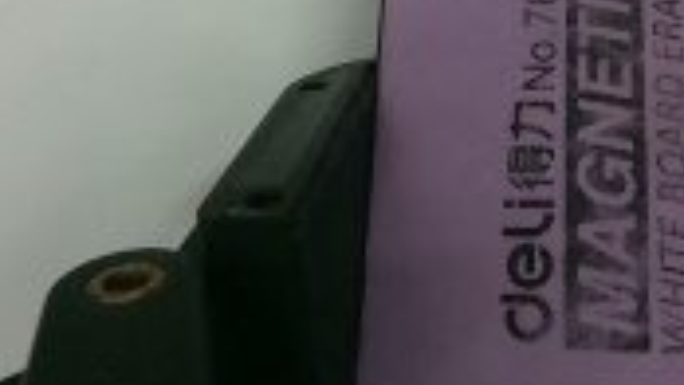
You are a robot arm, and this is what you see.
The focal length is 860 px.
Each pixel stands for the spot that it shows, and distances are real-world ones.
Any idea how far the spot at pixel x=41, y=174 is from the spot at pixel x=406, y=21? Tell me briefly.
The distance is about 7.1 cm.
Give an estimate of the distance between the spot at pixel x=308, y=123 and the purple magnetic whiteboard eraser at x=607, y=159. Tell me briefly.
~2.9 cm
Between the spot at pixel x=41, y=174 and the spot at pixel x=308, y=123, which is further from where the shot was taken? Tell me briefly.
The more distant is the spot at pixel x=41, y=174.
